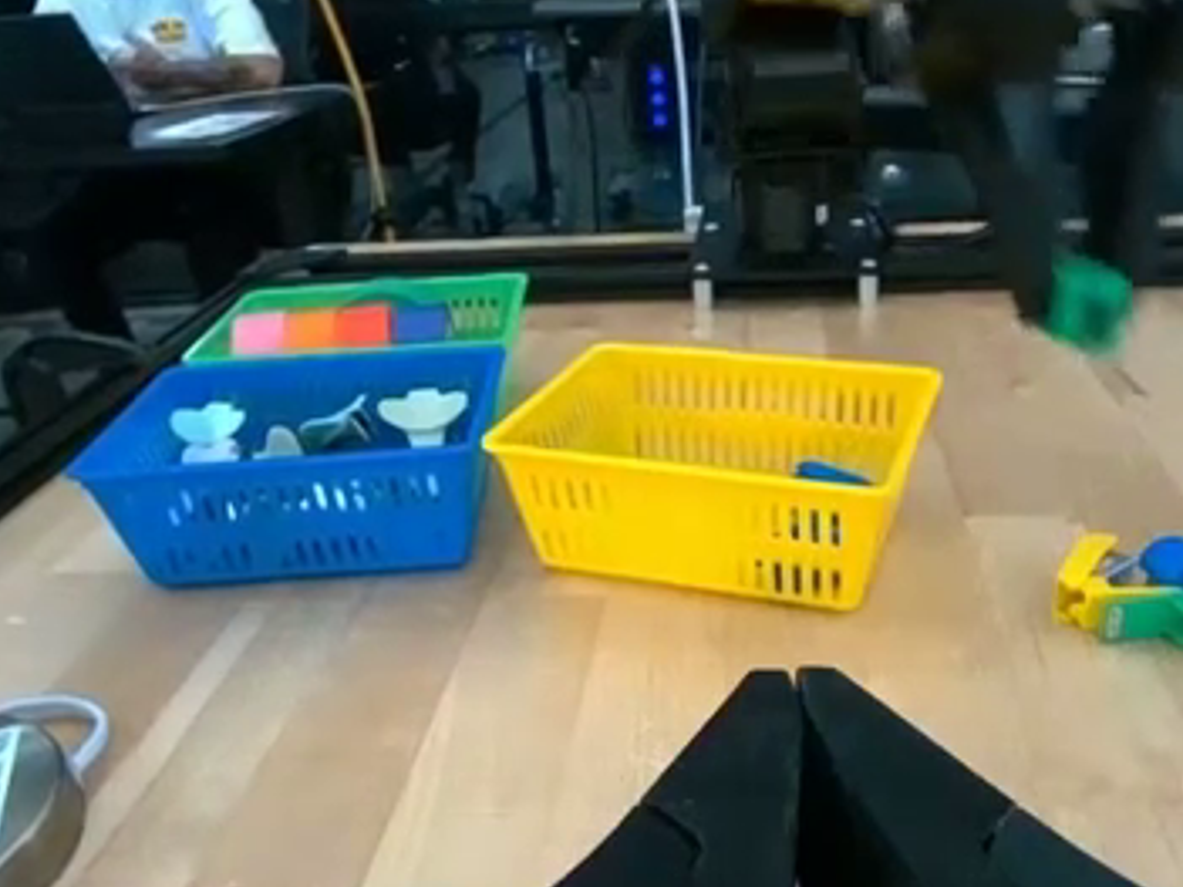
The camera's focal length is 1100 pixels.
To get to the yellow basket near column 776, row 531, must the blue basket near column 362, row 510 move right or left in the picture?
=> right
Thinking about the yellow basket near column 776, row 531, would the green basket near column 483, row 298 need to go farther away from the camera or closer to the camera to end up in the same spot?
=> closer
Is the blue basket near column 362, row 510 too wide for a parallel gripper with a 7 cm stroke?
=> yes
In the robot's view, is the yellow basket near column 776, row 531 wider than 20 cm?
=> no
which way does the blue basket near column 362, row 510 move in the image to get to the green basket near column 483, row 298, up or down?
=> up
